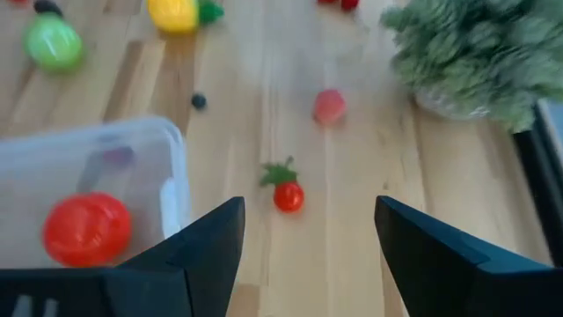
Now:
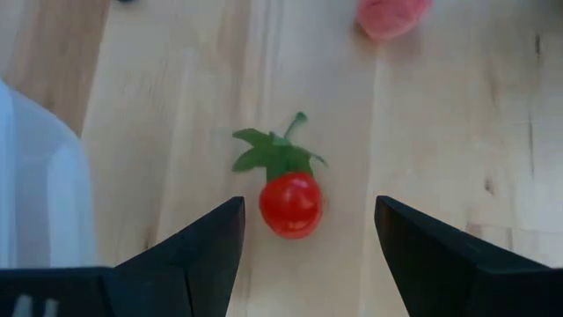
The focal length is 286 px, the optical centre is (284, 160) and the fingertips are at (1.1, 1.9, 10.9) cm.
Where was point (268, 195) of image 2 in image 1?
[278, 193]
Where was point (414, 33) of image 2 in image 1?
[343, 118]
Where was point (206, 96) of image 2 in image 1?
[242, 154]
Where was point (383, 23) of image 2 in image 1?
[326, 114]
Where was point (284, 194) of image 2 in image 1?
[286, 190]
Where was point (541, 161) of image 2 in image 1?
[409, 174]
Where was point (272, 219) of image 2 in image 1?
[280, 205]
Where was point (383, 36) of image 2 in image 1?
[327, 120]
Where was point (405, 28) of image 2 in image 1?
[336, 116]
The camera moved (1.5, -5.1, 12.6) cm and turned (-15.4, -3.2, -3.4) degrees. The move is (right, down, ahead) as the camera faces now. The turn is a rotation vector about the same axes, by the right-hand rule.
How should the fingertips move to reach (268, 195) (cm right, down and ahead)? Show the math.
Match in image 1: (278, 193)
Lens distortion: small
Corrected for the turn = (278, 193) rotated by (15.4, 3.2, 3.4) degrees = (294, 116)
Parallax in y = 116 - 195 = -79 px
Pixels from centre = 116 - 160 = -44 px
Depth = (focal length * move down - pixels from centre * move ahead) / parallax = (286 * (-5.1) - (-44) * 12.6) / (-79) = (-1458.6 - (-554.4)) / (-79) = -904.2 / (-79) = 11.4 cm
Right of the camera = (x - centre x) * depth / focal length = (268 - 284) * 11.4 / 286 = -0.6 cm
Down from the camera = (y - centre y) * depth / focal length = (195 - 160) * 11.4 / 286 = 1.4 cm
From the fingertips = (right, down, depth) - fingertips = (-0.6, 1.4, 11.4) - (1.1, 1.9, 10.9) = (-1.7, -0.5, 0.5) cm
Between the fingers? maybe
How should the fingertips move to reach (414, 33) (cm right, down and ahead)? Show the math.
Match in image 1: (343, 118)
Lens distortion: small
Corrected for the turn = (343, 118) rotated by (15.4, 3.2, 3.4) degrees = (370, 38)
Parallax in x = 370 - 414 = -44 px
Pixels from centre = 370 - 284 = 86 px
Depth = (focal length * move right - pixels from centre * move ahead) / parallax = (286 * 1.5 - 86 * 12.6) / (-44) = (429 - 1083.6) / (-44) = -654.6 / (-44) = 14.9 cm
Right of the camera = (x - centre x) * depth / focal length = (414 - 284) * 14.9 / 286 = 6.8 cm
Down from the camera = (y - centre y) * depth / focal length = (33 - 160) * 14.9 / 286 = -6.6 cm
From the fingertips = (right, down, depth) - fingertips = (6.8, -6.6, 14.9) - (1.1, 1.9, 10.9) = (5.7, -8.5, 4.0) cm
Between the fingers? no
